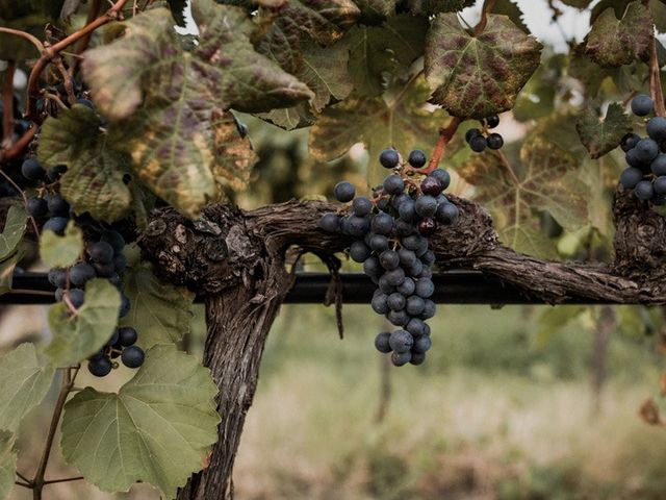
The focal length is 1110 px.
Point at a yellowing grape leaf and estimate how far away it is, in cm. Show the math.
Location: (377, 126)
Opposite edges: (309, 139), (445, 115)
Size in the image = sqrt((445 - 309)^2 + (139 - 115)^2) = 138 px
Actual size ≈ 11.6 cm
Distance from the camera = focal length * actual size / size in the image = 1110 * 11.6 / 138 = 93.3 cm
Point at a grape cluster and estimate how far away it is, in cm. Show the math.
Location: (399, 247)
Opposite edges: (390, 149), (403, 364)
Size in the image = sqrt((403 - 390)^2 + (364 - 149)^2) = 215 px
Actual size ≈ 14.2 cm
Distance from the camera = focal length * actual size / size in the image = 1110 * 14.2 / 215 = 73.3 cm
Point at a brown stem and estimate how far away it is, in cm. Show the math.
Location: (51, 432)
Opposite edges: (33, 499), (69, 369)
Size in the image = sqrt((69 - 33)^2 + (499 - 369)^2) = 135 px
Actual size ≈ 9.2 cm
Distance from the camera = focal length * actual size / size in the image = 1110 * 9.2 / 135 = 75.6 cm
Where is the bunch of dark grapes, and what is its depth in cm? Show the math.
Location: (87, 266)
Opposite edges: (33, 157), (129, 366)
Size in the image = sqrt((129 - 33)^2 + (366 - 157)^2) = 230 px
Actual size ≈ 14.6 cm
Distance from the camera = focal length * actual size / size in the image = 1110 * 14.6 / 230 = 70.5 cm
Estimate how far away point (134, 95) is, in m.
0.603
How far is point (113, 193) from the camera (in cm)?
66.9
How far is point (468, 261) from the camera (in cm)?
79.1
